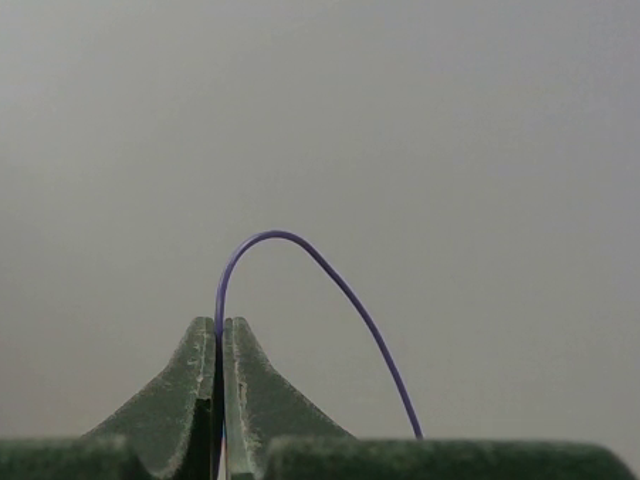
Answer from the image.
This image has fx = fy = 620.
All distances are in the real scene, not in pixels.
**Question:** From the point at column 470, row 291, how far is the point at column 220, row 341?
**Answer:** 523 millimeters.

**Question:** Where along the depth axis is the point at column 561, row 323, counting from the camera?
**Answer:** 603 millimeters.

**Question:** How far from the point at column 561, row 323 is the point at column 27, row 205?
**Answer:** 630 millimeters.

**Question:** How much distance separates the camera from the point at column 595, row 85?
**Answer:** 532 millimeters.

